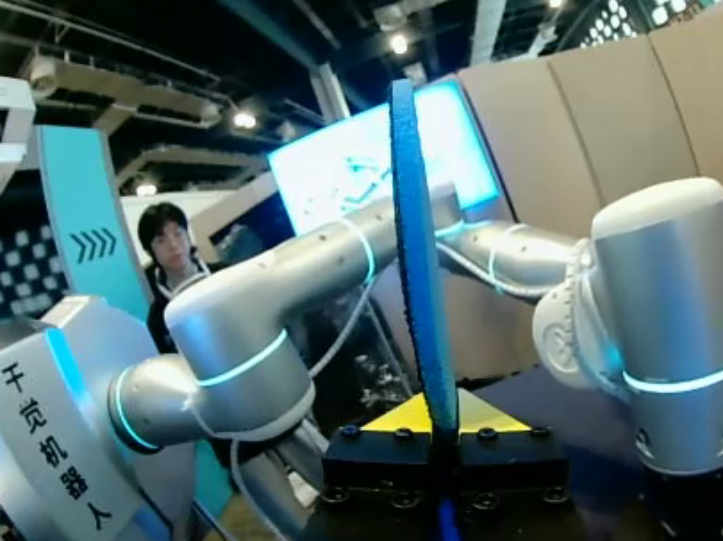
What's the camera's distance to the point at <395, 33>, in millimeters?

4956mm, roughly.

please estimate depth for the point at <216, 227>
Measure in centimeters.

264.4cm from the camera.

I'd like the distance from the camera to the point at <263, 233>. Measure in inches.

98.5in or so.

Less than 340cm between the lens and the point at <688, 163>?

yes

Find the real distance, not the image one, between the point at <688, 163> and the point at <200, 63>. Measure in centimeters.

That's roughly 567.2cm.

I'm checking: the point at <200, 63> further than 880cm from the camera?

no

